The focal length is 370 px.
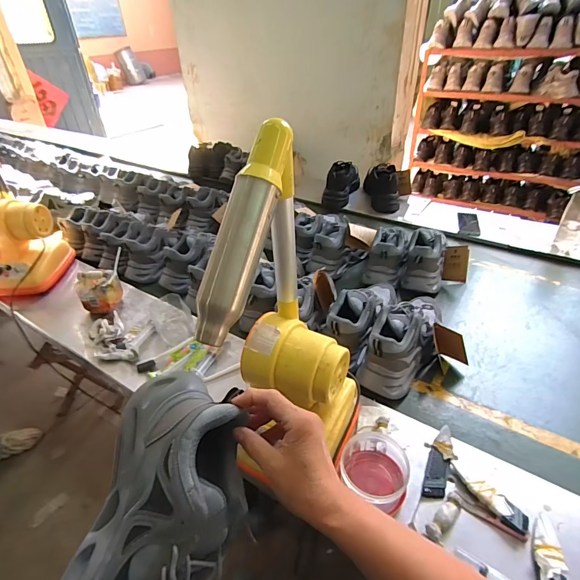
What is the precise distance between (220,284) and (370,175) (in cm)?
124.0

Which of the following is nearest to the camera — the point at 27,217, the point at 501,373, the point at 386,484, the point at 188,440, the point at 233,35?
the point at 188,440

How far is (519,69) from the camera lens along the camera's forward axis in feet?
7.073

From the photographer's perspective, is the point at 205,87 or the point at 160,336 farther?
the point at 205,87

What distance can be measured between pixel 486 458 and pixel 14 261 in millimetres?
1229

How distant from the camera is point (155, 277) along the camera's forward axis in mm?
1128

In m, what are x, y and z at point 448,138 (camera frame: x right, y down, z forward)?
(1.047, -0.996, 2.468)

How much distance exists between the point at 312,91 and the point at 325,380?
5.229ft

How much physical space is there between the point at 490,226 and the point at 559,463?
907 millimetres

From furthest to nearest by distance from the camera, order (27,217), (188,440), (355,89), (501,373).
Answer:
(355,89), (27,217), (501,373), (188,440)

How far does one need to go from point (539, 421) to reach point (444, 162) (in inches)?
87.54

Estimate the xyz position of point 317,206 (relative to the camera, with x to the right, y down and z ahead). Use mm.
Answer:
(111, -337, 1508)

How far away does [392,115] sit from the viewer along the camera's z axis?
1.675m

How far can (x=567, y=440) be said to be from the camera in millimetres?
672

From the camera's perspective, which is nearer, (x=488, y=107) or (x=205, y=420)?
(x=205, y=420)

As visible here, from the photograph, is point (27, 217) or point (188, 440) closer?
point (188, 440)

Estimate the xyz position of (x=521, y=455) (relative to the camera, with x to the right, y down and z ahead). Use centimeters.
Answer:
(41.0, 29.3, 66.4)

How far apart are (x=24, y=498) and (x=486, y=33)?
3110 millimetres

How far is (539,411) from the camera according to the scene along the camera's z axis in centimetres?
72.4

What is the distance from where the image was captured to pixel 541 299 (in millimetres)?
1008

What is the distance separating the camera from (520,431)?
699 mm

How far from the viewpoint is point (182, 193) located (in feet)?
4.617

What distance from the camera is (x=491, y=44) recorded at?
215.8 cm
